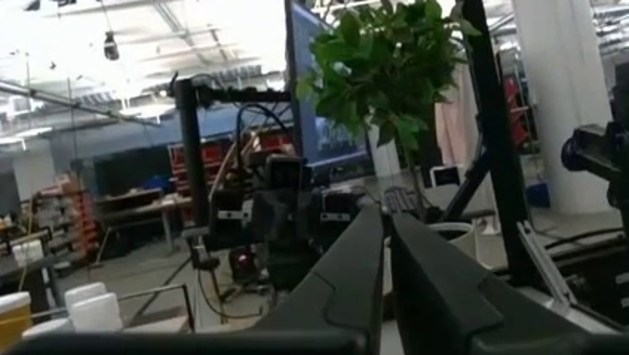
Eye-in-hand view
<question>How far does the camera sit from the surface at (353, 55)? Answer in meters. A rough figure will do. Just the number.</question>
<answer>0.61</answer>
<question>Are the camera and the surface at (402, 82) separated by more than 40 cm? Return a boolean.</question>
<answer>true</answer>
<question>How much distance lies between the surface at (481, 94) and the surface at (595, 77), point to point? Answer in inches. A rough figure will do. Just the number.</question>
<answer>128</answer>
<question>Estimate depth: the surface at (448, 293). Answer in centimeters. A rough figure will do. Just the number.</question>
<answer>7</answer>
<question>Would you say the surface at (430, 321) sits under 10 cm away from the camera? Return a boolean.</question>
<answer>true</answer>
